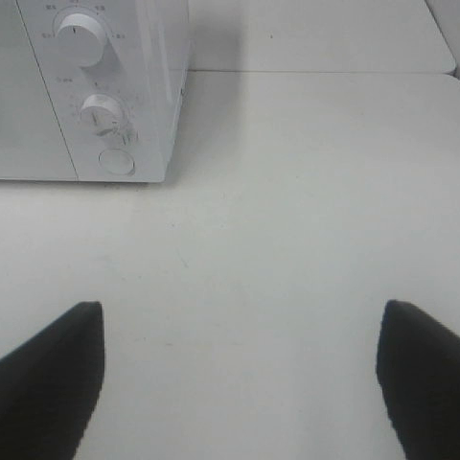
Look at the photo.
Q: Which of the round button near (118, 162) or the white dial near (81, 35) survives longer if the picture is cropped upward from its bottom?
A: the white dial
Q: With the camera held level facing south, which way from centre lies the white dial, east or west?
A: east
